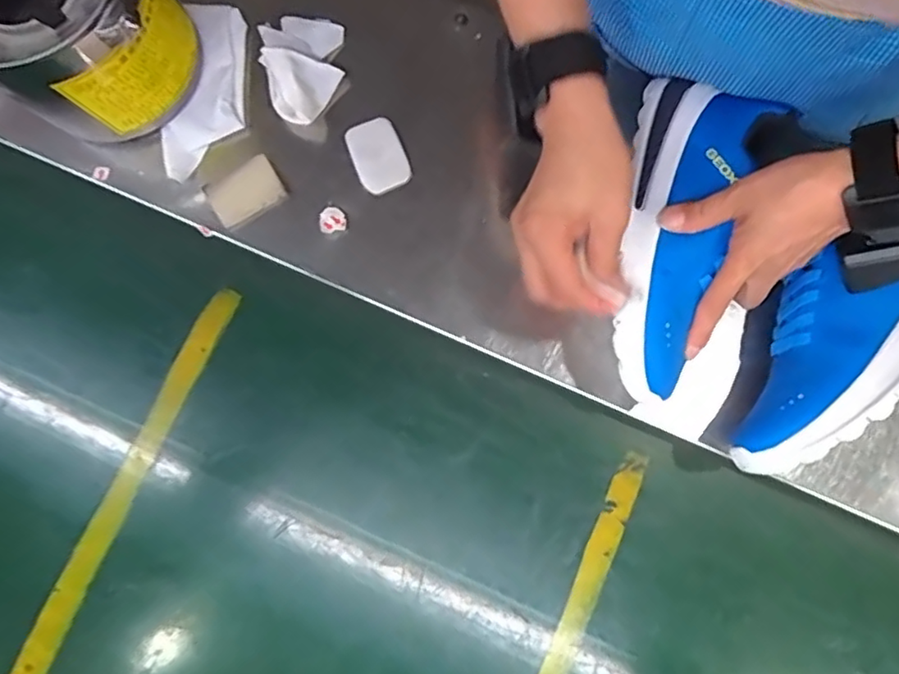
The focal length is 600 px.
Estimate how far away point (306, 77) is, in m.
0.471
